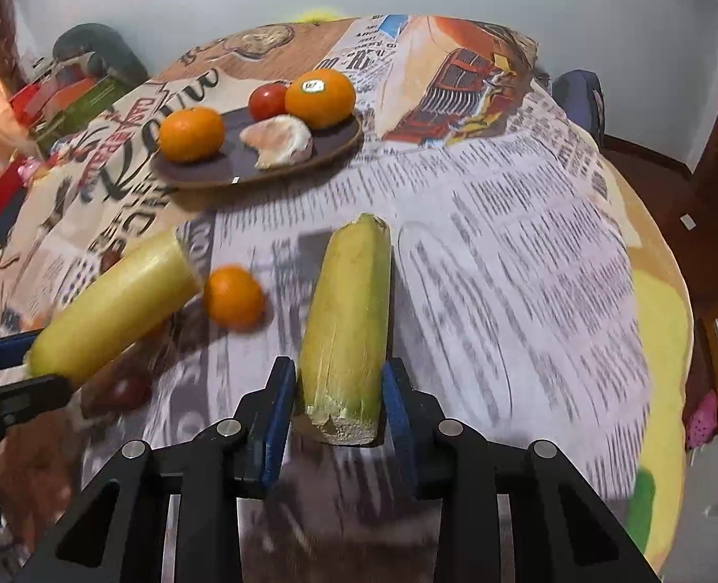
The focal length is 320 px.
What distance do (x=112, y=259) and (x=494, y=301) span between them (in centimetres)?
26.2

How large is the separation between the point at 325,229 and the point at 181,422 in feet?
0.47

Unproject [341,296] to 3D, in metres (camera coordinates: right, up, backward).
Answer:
(-0.008, -0.002, -0.136)

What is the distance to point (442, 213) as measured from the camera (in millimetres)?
199

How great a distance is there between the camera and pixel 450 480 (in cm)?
6.6

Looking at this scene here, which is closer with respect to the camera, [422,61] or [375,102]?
[375,102]

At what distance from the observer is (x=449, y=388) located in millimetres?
140

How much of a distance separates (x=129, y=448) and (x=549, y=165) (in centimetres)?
30.5

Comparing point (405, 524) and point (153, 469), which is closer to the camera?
point (153, 469)

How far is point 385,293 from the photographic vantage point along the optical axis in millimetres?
148

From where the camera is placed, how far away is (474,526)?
0.05 metres

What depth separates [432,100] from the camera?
29.3 cm

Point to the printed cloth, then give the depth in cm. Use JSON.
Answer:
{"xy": [500, 257], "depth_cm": 17.8}

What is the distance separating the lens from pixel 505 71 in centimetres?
32.4

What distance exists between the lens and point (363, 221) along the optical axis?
0.17 metres

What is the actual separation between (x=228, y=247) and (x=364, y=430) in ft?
0.48

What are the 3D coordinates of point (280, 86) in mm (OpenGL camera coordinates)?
(-76, 209, -271)

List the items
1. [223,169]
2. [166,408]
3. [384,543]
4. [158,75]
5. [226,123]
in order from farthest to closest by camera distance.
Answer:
[158,75] > [226,123] > [223,169] > [166,408] > [384,543]
